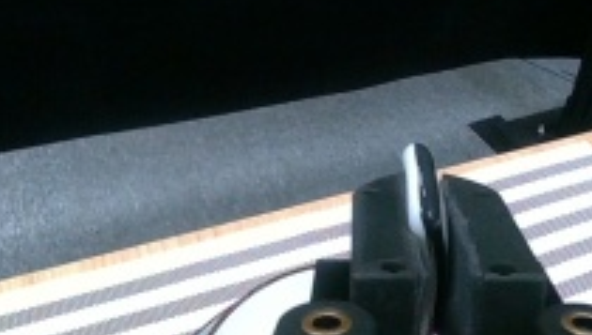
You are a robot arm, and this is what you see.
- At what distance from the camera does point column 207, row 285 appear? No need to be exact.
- I'd estimate 34 cm.
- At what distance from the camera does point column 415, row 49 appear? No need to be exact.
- I'd estimate 137 cm.
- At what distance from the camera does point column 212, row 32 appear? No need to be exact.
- I'd estimate 122 cm.
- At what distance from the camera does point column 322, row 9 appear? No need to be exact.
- I'd estimate 124 cm.
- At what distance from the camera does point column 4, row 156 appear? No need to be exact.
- I'd estimate 148 cm.
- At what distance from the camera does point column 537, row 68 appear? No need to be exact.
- I'd estimate 178 cm.
